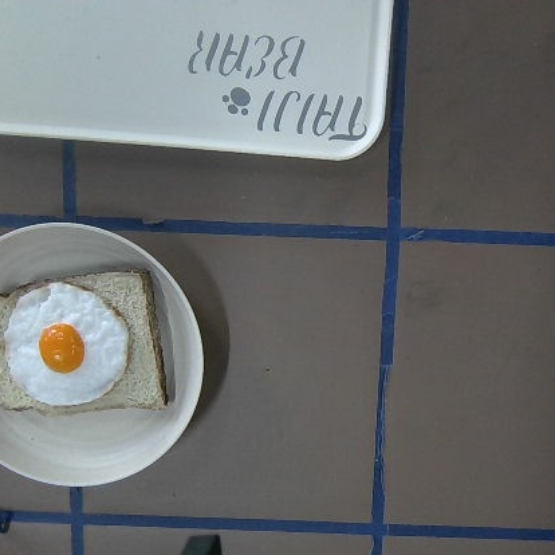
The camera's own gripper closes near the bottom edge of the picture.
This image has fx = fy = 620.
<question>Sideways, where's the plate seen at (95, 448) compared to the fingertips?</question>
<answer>Left by 22.2 cm</answer>
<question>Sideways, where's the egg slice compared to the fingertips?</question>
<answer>Left by 22.7 cm</answer>
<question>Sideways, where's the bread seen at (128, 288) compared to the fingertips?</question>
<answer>Left by 18.5 cm</answer>
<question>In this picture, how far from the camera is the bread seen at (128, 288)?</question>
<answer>45.9 cm</answer>
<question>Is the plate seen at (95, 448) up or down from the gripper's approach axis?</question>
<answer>Down</answer>
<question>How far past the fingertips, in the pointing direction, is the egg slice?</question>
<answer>29.5 cm</answer>
